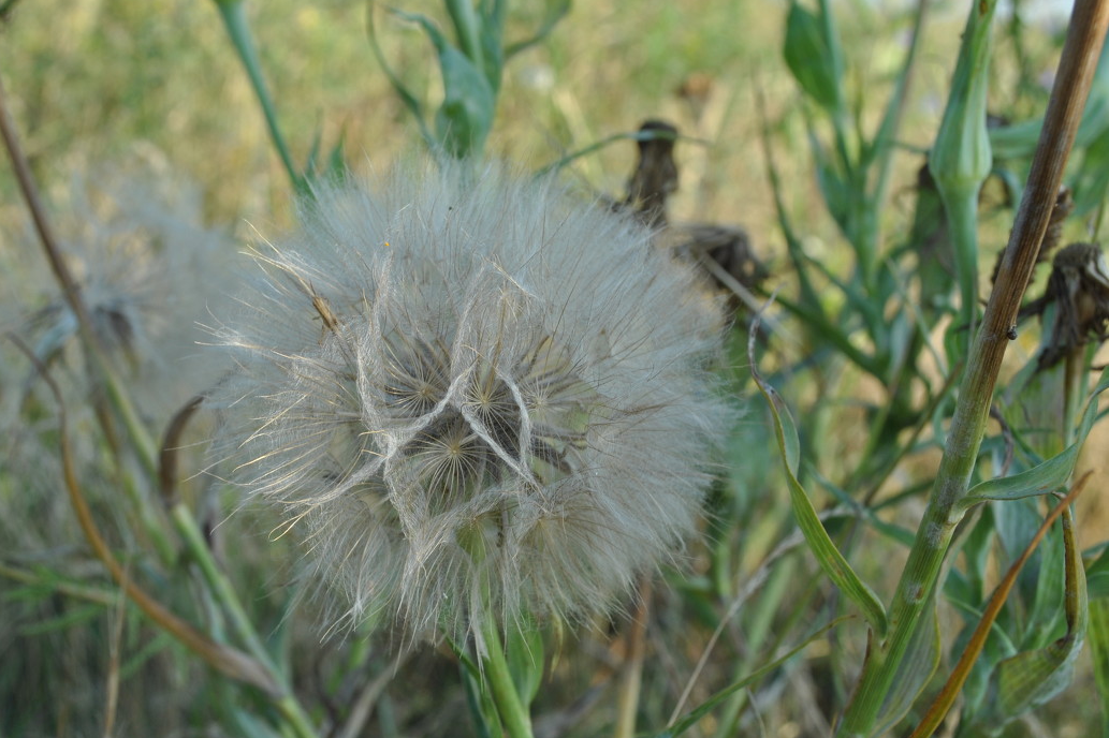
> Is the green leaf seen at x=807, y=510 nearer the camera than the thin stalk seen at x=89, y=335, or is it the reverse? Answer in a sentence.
The green leaf is closest.
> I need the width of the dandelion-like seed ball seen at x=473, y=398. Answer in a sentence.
I'd put it at 93 mm.
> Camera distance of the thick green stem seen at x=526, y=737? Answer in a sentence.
It's 278 mm away.
